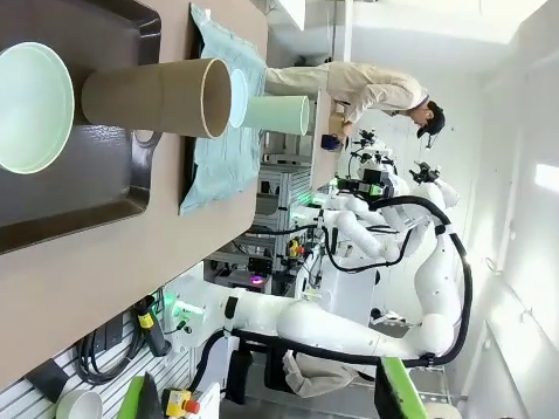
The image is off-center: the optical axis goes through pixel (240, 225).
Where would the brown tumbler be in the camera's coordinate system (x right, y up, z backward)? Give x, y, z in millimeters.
[-63, 129, -419]
